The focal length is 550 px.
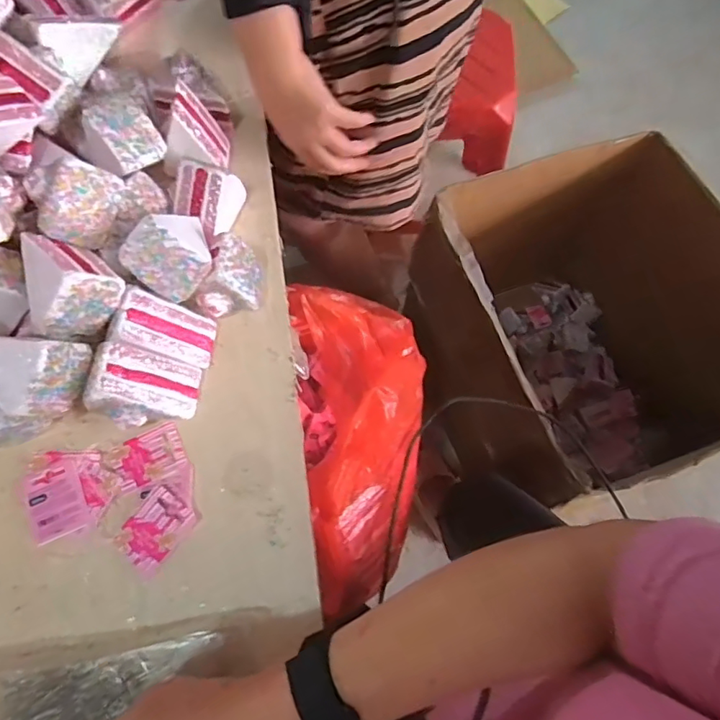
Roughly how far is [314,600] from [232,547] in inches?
3.28

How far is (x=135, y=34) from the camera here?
72.6 cm

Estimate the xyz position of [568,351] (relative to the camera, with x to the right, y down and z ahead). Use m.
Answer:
(0.570, -0.025, 1.510)

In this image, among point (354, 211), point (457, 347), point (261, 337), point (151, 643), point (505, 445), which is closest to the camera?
point (151, 643)

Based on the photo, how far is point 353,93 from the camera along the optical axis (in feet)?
2.315

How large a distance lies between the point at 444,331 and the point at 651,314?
0.788m

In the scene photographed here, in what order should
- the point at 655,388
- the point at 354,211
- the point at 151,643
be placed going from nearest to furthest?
the point at 151,643
the point at 354,211
the point at 655,388

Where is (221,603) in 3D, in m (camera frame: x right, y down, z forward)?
(-0.116, 0.204, 0.461)

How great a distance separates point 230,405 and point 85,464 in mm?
134

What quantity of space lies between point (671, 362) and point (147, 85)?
1.529 metres

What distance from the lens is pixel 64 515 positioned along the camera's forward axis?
47.4 cm

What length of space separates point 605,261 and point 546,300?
0.641ft

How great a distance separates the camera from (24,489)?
482mm

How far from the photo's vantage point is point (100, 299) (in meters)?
0.464

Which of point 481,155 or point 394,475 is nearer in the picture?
point 394,475

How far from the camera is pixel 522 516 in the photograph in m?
0.756

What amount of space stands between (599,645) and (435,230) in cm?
80.6

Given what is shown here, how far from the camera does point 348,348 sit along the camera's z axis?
26.96 inches

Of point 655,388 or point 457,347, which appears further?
point 655,388

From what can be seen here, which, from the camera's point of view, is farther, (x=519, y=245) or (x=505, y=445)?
(x=519, y=245)

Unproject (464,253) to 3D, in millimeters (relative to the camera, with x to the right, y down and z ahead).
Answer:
(171, -173, 901)

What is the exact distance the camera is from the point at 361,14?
2.075ft

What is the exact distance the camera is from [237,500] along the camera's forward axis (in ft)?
1.616
